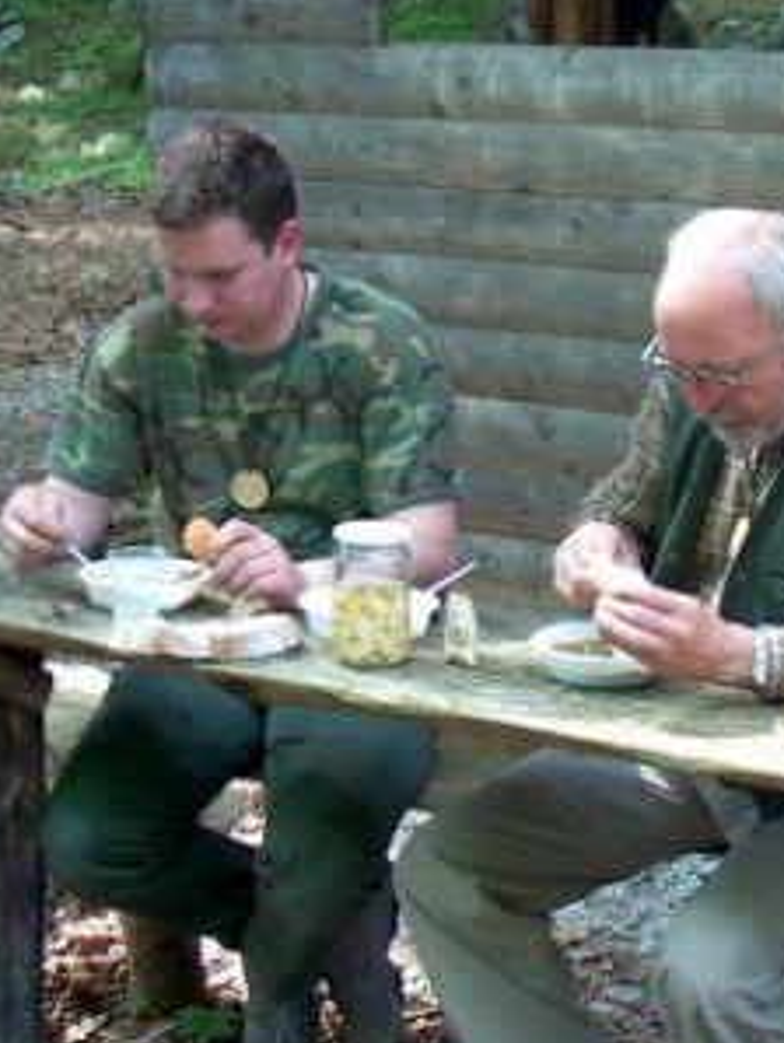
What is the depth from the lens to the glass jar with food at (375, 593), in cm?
405.9
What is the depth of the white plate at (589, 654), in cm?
397.3
